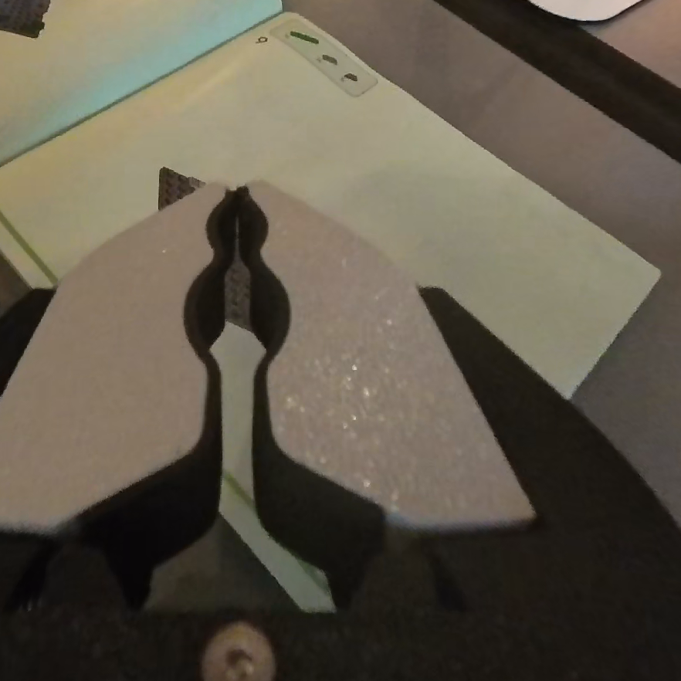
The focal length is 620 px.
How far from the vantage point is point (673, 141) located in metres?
0.291

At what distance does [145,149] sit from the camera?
0.741ft

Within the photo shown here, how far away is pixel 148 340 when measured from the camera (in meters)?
0.084

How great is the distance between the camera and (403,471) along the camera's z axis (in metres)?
0.074

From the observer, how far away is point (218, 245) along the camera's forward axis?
10.9cm

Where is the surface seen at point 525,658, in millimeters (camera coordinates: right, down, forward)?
(14, 24, 59)

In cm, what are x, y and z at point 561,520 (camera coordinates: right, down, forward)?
(2.1, 1.7, 7.3)

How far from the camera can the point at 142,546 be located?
72mm

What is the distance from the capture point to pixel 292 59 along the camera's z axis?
0.863 ft

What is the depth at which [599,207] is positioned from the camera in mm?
264

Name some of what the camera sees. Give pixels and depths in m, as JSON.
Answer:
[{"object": "instruction booklet", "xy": [139, 50], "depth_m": 0.237}]
